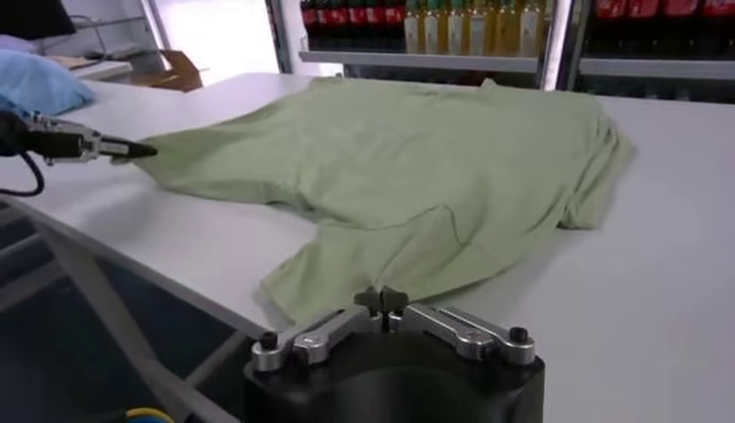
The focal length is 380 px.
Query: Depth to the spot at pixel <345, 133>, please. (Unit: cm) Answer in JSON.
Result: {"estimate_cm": 55.6}
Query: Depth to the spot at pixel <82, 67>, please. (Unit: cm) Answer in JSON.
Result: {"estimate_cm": 128.3}
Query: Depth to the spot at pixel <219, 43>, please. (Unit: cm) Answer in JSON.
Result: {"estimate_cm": 256.0}
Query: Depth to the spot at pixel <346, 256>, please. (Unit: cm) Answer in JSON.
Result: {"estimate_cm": 32.3}
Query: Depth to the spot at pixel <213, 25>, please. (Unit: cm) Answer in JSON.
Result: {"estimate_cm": 251.1}
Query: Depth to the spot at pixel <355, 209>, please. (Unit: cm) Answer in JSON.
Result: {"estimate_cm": 38.4}
